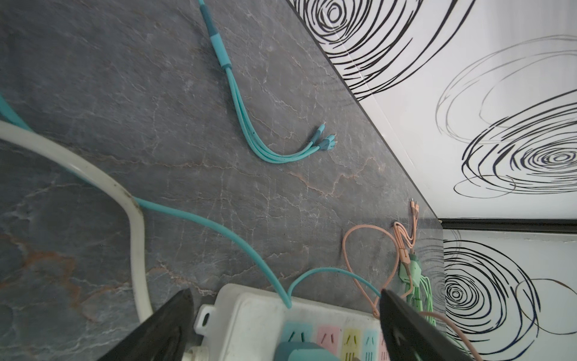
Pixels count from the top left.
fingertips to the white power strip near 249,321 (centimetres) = 5
